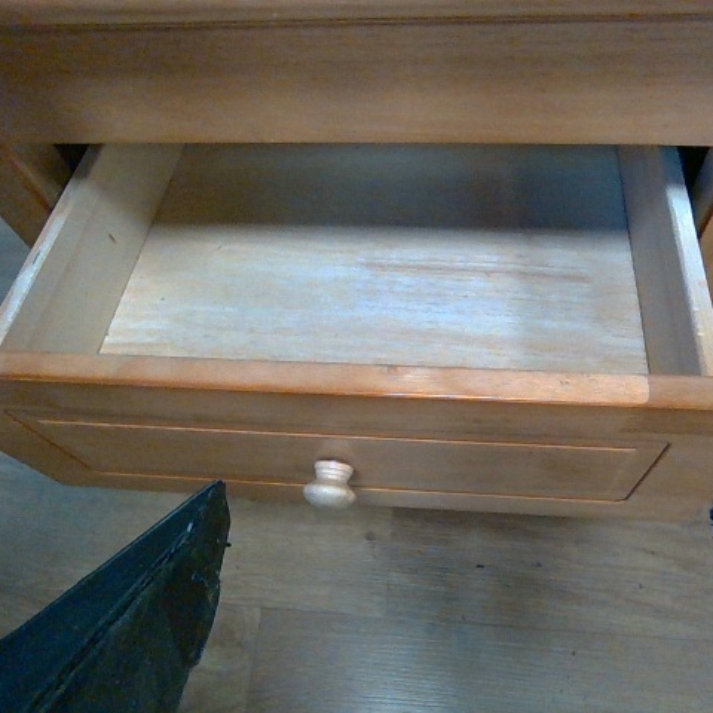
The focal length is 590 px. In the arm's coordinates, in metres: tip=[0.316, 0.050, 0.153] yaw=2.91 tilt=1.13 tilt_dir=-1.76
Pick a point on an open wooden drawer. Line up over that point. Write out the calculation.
Open wooden drawer: pixel (352, 383)
Going straight down, the gripper lands: below the image
Gap right in the image ≈ -0.039 m
Gap up in the image ≈ 0.081 m
Image right, in the arm's axes = (cos(yaw), sin(yaw)) = (cos(2.91), sin(2.91)) = (-0.973, 0.230)
Image up, in the arm's axes = (-sin(yaw), cos(yaw)) = (-0.230, -0.973)
Move = gap right · image right + gap up · image up = -0.039 · (-0.973, 0.230) + 0.081 · (-0.230, -0.973) = (0.019, -0.088) m
Goal = tip + move = (0.316, 0.050) + (0.019, -0.088) = (0.335, -0.038) m
Distance to move = √(0.019² + (-0.088)²) = 0.090 m
Already lined up (within 0.02 m)? 0.090 ≥ 0.02, so no
